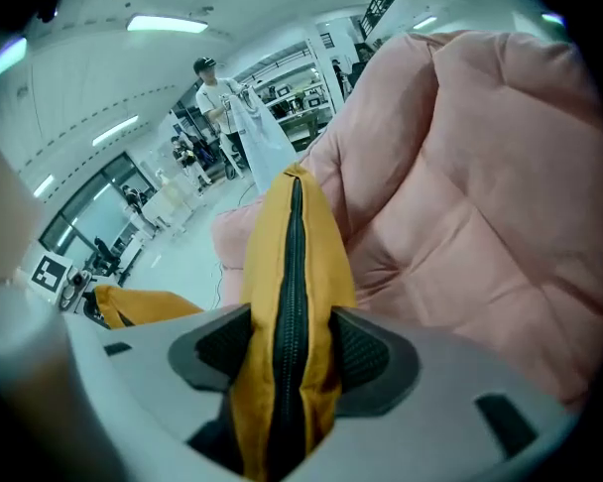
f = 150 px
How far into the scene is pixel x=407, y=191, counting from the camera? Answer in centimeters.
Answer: 19.2 cm
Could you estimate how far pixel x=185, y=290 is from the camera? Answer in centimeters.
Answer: 123.2 cm
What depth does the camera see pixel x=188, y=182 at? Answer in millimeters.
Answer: 2166 mm
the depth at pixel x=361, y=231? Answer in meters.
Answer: 0.295 m
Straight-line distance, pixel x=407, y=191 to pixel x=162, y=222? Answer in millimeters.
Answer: 3088 mm
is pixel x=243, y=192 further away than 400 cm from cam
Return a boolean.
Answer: false
